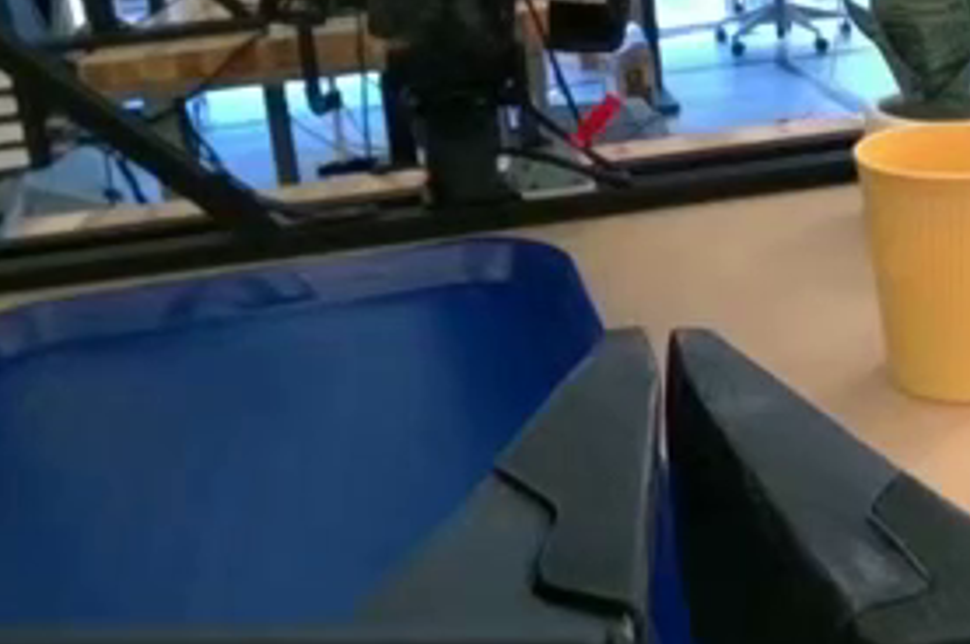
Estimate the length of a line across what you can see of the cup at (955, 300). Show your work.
Real size: about 12.7 cm
Opposite edges: (955, 124), (955, 400)
Size in pixels = 400 - 124 = 276 px
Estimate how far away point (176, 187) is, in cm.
76.6
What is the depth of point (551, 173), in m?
0.809
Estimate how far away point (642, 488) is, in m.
0.073
